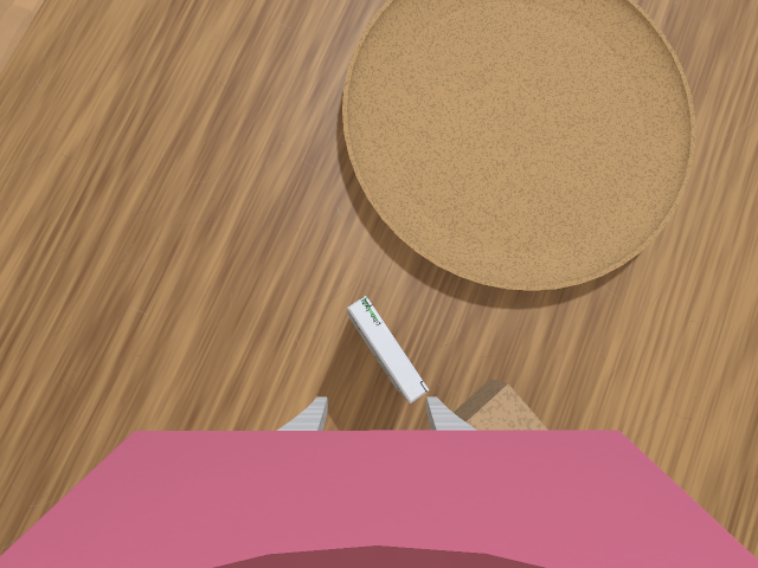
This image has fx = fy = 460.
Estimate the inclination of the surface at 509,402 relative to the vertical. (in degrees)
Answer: 90°.
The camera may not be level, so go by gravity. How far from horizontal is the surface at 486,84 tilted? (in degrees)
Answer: 0°.
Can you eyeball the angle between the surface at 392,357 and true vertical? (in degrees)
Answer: 89°.
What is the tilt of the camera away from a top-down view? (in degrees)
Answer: 8°.
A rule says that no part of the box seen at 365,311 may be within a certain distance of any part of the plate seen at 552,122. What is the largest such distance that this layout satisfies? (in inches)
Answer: 1.5 inches.
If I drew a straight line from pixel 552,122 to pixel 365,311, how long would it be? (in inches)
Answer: 6.3 inches.
